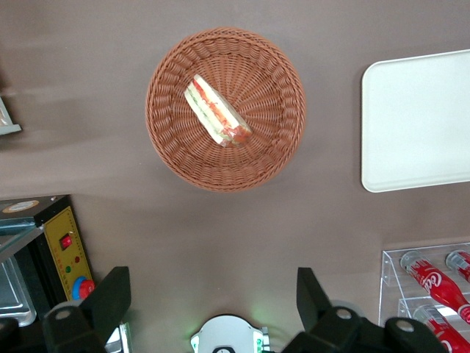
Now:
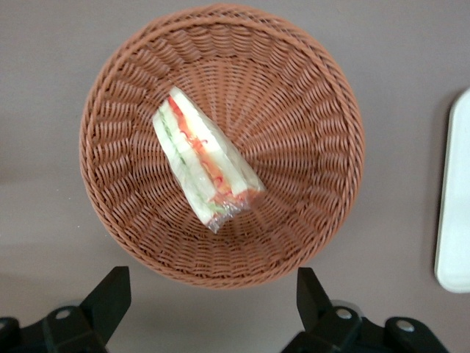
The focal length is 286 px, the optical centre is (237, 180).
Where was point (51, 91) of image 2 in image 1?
[122, 80]
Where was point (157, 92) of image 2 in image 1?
[185, 77]
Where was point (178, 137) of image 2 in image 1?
[201, 102]
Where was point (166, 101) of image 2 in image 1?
[191, 83]
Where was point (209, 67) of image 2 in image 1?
[215, 60]
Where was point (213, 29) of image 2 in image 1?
[217, 40]
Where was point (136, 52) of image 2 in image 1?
[175, 56]
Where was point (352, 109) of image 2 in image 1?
[297, 82]
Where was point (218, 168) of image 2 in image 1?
[224, 116]
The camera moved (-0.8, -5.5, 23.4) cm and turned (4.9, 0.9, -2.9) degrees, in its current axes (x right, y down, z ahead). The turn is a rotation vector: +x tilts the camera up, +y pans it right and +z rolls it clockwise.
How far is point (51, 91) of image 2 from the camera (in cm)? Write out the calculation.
Match in image 1: (122, 80)
Lens distortion: small
With the camera's turn undone = (122, 80) rotated by (-4.9, -0.9, 2.9) degrees = (124, 101)
Disparity in x = 124 - 51 = 73 px
Pixels from centre = 124 - 237 = -113 px
Depth = (focal length * move right - pixels from centre * move ahead) / disparity = (286 * (-0.8) - (-113) * 23.4) / 73 = (-228.8 - (-2644.2)) / 73 = 2415.4 / 73 = 33.1 cm
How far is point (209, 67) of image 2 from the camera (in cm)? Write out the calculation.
Match in image 1: (215, 60)
Lens distortion: small
With the camera's turn undone = (215, 60) rotated by (-4.9, -0.9, 2.9) degrees = (217, 87)
Disparity in y = 87 - 67 = 20 px
Pixels from centre = 87 - 180 = -93 px
Depth = (focal length * move down - pixels from centre * move ahead) / disparity = (286 * (-5.5) - (-93) * 23.4) / 20 = (-1573 - (-2176.2)) / 20 = 603.2 / 20 = 30.2 cm
